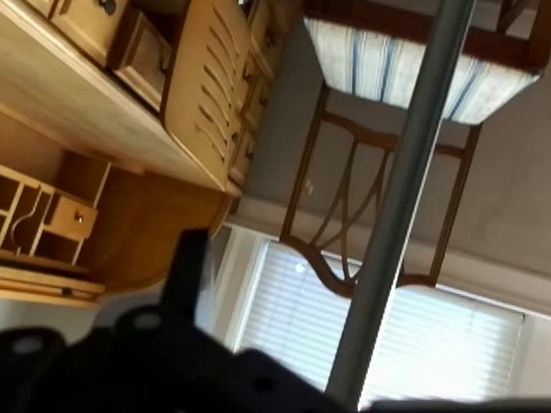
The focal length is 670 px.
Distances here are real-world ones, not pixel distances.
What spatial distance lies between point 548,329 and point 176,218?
3.145 ft

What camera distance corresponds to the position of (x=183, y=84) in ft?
3.64

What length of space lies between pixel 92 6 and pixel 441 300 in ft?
3.56

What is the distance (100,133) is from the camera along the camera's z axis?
57.29 inches

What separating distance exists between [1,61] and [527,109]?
47.64 inches

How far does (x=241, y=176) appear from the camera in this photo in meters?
1.75

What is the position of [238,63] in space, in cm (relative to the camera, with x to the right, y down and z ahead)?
(-7.6, -29.4, 137.2)

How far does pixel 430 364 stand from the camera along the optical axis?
1.63 m

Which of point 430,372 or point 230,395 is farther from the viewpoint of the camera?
point 430,372

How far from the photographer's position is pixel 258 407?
8.9cm

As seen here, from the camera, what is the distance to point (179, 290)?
12.9cm

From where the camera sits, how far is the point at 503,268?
160.2 centimetres

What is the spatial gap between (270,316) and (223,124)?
2.155 feet

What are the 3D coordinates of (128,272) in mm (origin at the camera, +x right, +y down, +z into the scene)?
(-397, 177, 1827)

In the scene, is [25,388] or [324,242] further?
[324,242]

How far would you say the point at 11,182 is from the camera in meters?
1.48

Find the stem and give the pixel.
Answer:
(435,74)

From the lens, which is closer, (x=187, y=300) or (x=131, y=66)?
(x=187, y=300)
